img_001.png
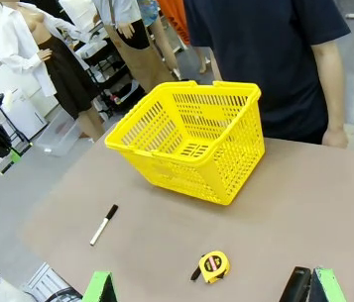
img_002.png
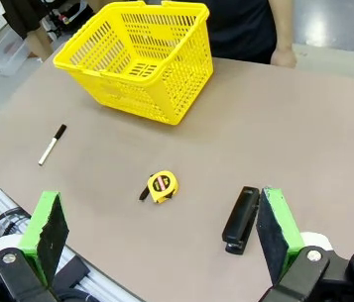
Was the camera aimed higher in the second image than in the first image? no
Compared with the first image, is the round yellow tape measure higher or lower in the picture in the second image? higher
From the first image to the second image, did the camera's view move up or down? down
